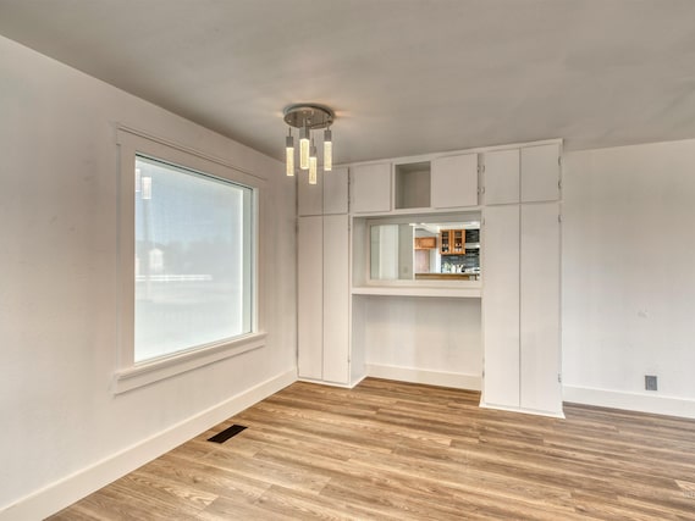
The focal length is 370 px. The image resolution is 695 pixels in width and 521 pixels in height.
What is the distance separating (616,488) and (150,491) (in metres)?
2.73

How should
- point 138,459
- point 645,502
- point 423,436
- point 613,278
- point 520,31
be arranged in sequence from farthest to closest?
point 613,278, point 423,436, point 138,459, point 645,502, point 520,31

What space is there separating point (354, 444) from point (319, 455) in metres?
0.29

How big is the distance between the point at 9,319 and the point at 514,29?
277 cm

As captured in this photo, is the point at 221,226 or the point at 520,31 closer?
the point at 520,31

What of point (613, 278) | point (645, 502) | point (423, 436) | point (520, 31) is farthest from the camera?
point (613, 278)

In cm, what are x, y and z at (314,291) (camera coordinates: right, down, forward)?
(-37, 34, 407)

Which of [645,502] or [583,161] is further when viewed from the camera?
[583,161]

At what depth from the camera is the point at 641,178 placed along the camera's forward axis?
3.28 meters

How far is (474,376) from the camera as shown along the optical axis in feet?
12.6

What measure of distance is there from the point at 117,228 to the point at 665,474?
12.3 ft

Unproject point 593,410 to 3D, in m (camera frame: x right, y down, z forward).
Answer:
(2.21, 1.35, 3.28)

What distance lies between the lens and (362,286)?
4.12m

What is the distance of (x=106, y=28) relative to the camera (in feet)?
5.58

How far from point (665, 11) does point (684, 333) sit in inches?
111

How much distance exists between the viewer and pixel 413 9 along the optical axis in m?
1.55

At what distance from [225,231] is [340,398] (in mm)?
1947

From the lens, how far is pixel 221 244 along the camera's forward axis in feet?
10.5

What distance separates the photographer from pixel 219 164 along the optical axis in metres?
3.06

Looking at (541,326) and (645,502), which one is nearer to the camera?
(645,502)

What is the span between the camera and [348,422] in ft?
10.1

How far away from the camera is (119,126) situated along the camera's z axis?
7.50ft

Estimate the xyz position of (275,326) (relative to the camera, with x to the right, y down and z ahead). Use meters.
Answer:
(-0.75, 0.69, 3.81)
